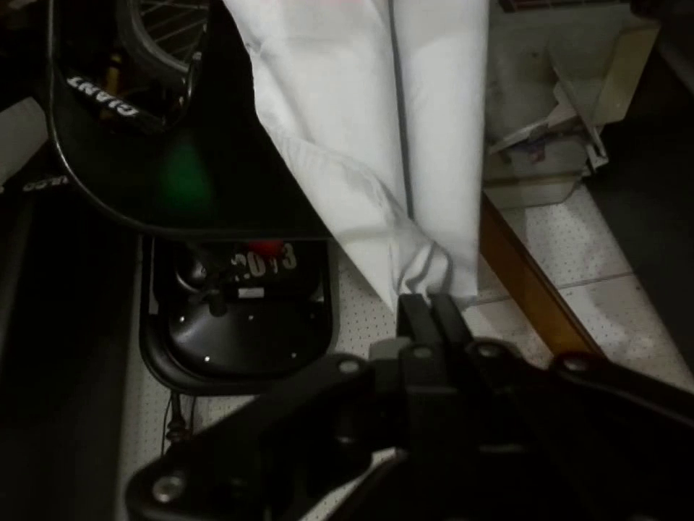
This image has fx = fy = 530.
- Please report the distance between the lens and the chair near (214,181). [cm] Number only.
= 55.6
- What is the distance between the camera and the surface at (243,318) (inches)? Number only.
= 56.6
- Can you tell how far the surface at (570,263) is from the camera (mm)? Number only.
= 1727
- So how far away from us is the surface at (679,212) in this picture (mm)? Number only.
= 1364
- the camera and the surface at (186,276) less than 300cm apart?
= Yes
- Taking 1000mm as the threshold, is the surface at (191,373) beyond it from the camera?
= Yes
